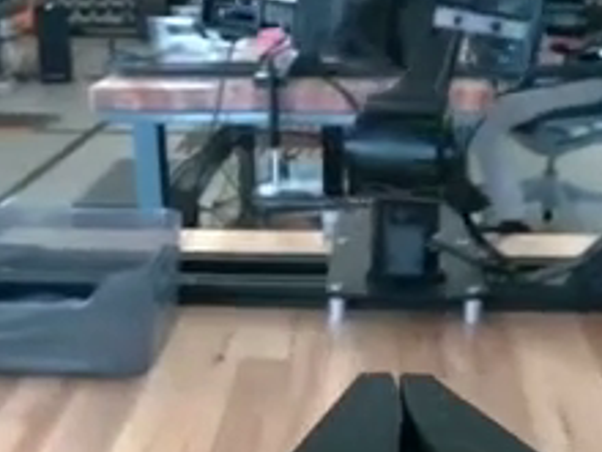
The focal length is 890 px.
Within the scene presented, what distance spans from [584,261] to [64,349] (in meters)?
0.397

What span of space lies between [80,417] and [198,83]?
4.121 feet

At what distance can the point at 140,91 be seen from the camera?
1.758 m

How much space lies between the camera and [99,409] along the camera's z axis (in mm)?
575

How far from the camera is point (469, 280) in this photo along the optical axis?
0.707 meters

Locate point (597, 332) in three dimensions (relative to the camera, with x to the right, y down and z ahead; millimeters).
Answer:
(225, 81, 660)

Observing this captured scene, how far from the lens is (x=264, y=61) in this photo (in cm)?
178.9

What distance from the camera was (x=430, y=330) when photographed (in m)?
0.674

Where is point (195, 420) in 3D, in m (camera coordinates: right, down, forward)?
(-0.067, 0.124, 0.561)

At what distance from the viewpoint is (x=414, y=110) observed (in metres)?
0.663

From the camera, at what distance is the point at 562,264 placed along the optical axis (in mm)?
701

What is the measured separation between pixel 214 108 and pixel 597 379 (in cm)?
125.8

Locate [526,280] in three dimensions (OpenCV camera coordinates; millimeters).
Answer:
(180, 44, 702)

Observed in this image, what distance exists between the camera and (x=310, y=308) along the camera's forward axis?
719 mm

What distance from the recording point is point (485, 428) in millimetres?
87
